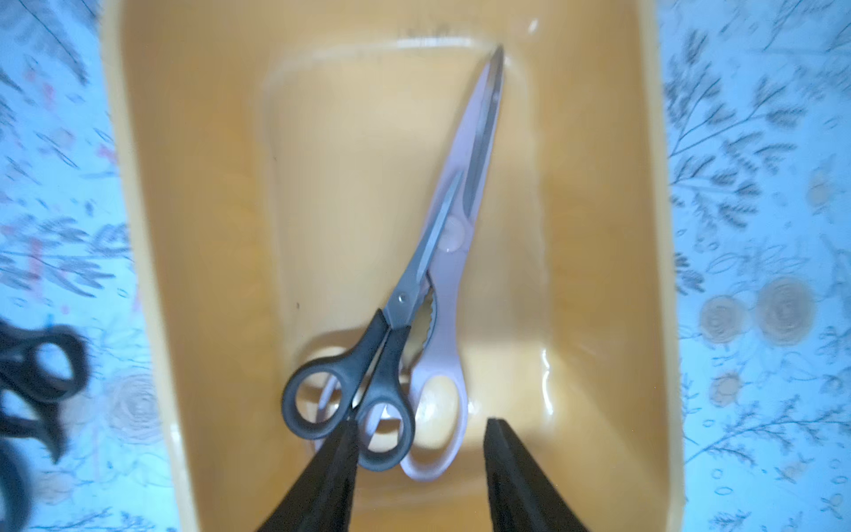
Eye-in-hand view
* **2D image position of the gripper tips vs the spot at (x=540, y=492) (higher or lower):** Higher.
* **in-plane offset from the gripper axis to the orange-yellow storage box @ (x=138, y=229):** 8.1 centimetres left, 5.9 centimetres up.
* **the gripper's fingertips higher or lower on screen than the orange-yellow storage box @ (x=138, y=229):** Lower.
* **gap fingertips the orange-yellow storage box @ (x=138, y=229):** 10.1 centimetres.
